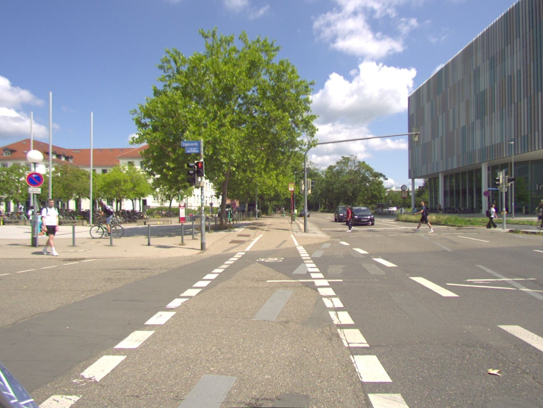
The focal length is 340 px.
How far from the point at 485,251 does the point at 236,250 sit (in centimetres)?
773

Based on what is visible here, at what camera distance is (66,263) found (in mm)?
9163

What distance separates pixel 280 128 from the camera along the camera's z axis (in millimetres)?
17456

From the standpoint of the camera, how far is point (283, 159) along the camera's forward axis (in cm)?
2562

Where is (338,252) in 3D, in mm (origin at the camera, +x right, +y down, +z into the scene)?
(2091, 1479, 10683)

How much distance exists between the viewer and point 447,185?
238 ft

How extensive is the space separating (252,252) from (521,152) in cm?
4998

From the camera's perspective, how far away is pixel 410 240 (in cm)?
1387

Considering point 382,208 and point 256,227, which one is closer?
point 256,227

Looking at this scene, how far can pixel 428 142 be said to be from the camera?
2831 inches

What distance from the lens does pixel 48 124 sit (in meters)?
24.8

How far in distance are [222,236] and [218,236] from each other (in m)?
0.21

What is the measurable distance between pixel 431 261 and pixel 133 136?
16325 mm

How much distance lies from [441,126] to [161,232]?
6358cm

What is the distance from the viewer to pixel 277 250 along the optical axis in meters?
11.4

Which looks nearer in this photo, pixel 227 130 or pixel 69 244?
pixel 69 244

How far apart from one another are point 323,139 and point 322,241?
27.4 feet

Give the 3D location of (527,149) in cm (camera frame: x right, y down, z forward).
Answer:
(3274, -677, 4369)

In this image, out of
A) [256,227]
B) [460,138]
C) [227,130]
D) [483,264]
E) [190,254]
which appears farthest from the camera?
[460,138]

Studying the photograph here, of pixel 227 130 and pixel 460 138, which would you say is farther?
pixel 460 138

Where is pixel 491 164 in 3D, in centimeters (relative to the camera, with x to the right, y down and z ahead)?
(3769, -663, 5832)

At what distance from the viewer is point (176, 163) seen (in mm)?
17271

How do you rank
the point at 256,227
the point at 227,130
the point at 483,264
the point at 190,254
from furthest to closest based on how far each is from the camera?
the point at 256,227
the point at 227,130
the point at 190,254
the point at 483,264
